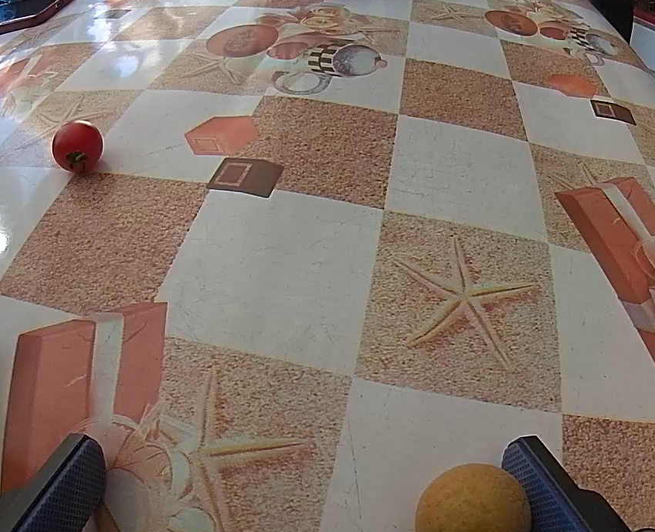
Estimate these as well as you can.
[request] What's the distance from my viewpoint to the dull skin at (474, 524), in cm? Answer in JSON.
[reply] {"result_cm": 8.2}
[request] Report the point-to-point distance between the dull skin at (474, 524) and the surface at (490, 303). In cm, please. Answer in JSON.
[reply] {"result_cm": 7.5}
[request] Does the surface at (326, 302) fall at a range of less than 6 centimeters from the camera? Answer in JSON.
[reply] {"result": false}
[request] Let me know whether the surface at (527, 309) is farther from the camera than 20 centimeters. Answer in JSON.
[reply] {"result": false}
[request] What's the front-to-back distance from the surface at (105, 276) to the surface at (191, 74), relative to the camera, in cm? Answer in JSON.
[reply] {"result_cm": 8.7}
